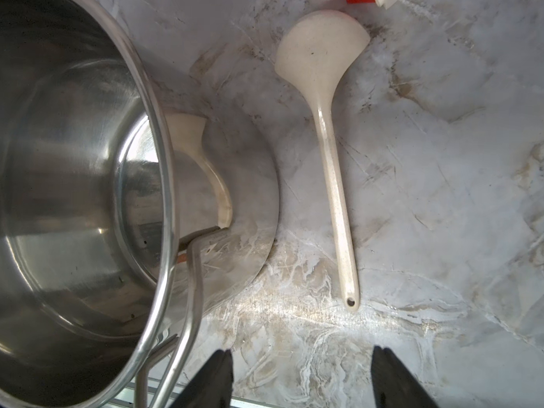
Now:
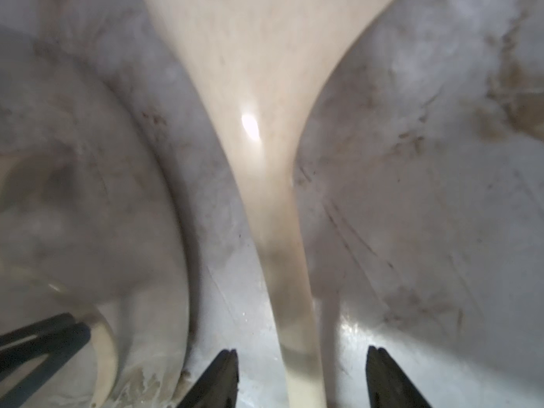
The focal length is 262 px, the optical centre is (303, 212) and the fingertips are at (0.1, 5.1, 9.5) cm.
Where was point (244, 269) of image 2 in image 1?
[303, 175]
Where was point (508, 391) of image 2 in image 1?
[416, 192]
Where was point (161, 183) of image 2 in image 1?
[262, 142]
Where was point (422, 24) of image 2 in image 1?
[365, 66]
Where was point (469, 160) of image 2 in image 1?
[387, 109]
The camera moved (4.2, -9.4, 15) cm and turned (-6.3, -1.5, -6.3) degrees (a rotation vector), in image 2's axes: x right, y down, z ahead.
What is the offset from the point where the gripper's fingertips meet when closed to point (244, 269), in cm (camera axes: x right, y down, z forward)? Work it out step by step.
Same point in image 1: (303, 175)
Lens distortion: small
Corrected for the turn = (303, 175) rotated by (6.3, 1.5, 6.3) degrees = (316, 146)
Parallax in y = 146 - 269 = -123 px
Pixels from centre = 146 - 212 = -66 px
Depth = (focal length × move down - pixels from centre × move ahead) / parallax = (262 × (-9.4) - (-66) × 15) / (-123) = (-2462.8 - (-990)) / (-123) = -1472.8 / (-123) = 12.0 cm
Right of the camera ≈ -2.7 cm
Down from the camera ≈ 2.4 cm
Offset = (right, down, depth) - fingertips = (-2.7, 2.4, 12.0) - (0.1, 5.1, 9.5) = (-2.8, -2.7, 2.5) cm
Between the fingers? no
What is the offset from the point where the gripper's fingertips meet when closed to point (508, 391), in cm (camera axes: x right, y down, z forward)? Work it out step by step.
Same point in image 1: (416, 192)
Lens distortion: small
Corrected for the turn = (416, 192) rotated by (6.3, 1.5, 6.3) degrees = (429, 176)
Parallax in y = 176 - 391 = -215 px
Pixels from centre = 176 - 212 = -36 px
Depth = (focal length × move down - pixels from centre × move ahead) / parallax = (262 × (-9.4) - (-36) × 15) / (-215) = (-2462.8 - (-540)) / (-215) = -1922.8 / (-215) = 8.9 cm
Right of the camera ≈ 7.0 cm
Down from the camera ≈ 5.7 cm
Offset = (right, down, depth) - fingertips = (7.0, 5.7, 8.9) - (0.1, 5.1, 9.5) = (6.9, 0.6, -0.6) cm
Between the fingers? no
